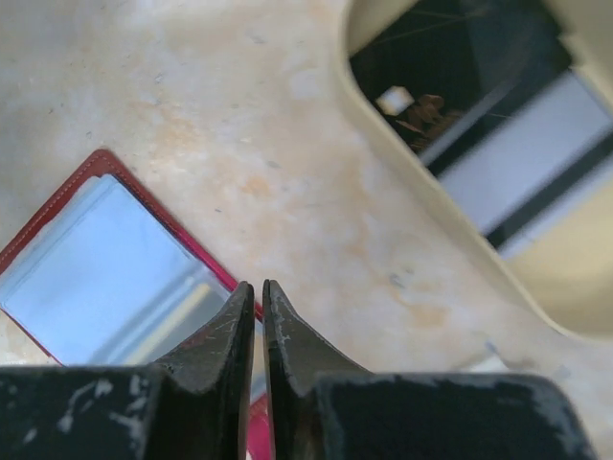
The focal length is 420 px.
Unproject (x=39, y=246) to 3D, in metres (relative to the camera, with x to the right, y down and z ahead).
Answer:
(-0.140, 0.009, 0.204)

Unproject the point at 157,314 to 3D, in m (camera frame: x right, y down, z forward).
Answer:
(-0.077, 0.044, 0.208)

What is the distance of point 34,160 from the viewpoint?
202 mm

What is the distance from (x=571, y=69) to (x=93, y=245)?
0.24 meters

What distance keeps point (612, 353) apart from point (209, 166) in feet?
0.76

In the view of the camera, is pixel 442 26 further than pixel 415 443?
Yes

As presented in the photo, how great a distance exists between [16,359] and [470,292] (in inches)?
9.87

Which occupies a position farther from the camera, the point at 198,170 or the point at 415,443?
the point at 198,170

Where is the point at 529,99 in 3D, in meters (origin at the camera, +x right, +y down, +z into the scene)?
(0.102, -0.060, 0.199)

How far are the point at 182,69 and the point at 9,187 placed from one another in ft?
0.36

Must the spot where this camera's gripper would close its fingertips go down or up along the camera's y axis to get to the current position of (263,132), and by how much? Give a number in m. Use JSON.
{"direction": "up", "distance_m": 0.070}

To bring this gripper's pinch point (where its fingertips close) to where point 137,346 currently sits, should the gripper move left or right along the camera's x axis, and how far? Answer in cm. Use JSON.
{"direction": "left", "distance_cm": 7.2}

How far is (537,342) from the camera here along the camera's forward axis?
0.23 m

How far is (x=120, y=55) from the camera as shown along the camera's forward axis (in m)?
0.20

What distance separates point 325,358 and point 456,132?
14.8cm

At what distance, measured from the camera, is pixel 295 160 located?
208mm

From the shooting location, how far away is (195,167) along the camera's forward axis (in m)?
0.21

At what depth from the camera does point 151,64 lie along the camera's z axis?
0.20m

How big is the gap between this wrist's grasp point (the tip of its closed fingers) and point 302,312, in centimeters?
7.6

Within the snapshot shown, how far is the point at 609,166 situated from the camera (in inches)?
8.39

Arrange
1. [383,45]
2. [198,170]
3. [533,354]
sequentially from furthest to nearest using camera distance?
[533,354] > [198,170] > [383,45]

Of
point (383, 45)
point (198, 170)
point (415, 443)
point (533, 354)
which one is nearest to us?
point (415, 443)

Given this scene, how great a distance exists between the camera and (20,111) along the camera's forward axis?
19.8cm

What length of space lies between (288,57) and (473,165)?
0.337ft

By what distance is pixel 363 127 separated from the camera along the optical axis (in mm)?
207

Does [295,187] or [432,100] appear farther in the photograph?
[295,187]

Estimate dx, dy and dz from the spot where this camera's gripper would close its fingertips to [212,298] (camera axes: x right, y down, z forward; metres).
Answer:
(-0.031, 0.013, 0.060)
